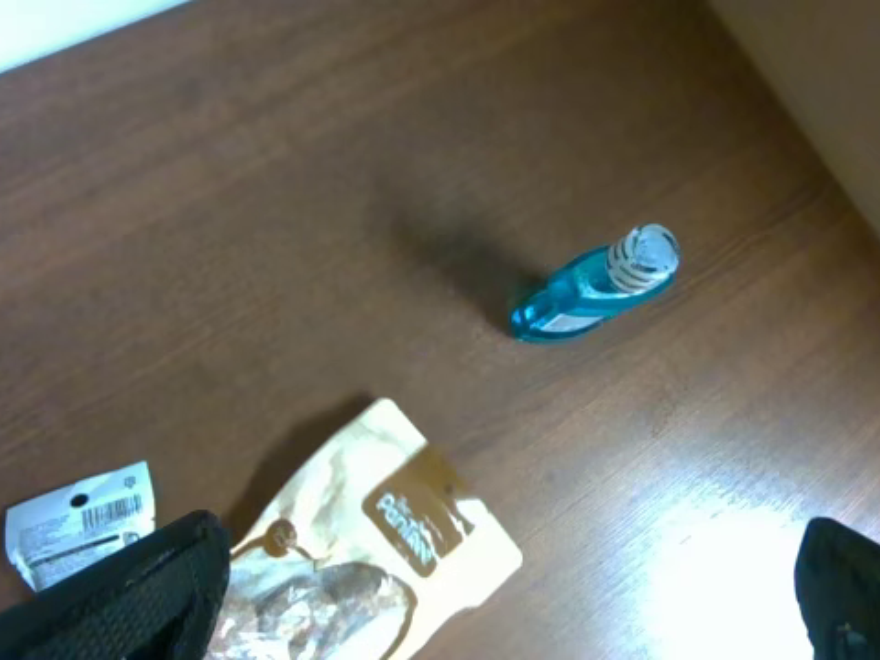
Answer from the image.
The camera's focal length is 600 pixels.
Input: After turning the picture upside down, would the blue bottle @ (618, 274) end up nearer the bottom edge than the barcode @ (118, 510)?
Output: Yes.
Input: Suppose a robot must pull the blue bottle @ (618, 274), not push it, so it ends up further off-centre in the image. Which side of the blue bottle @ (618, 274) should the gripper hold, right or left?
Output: Right.
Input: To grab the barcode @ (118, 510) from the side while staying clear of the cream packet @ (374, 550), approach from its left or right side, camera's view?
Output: Left.
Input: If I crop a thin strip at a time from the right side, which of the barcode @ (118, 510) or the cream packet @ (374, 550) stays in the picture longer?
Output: The barcode.
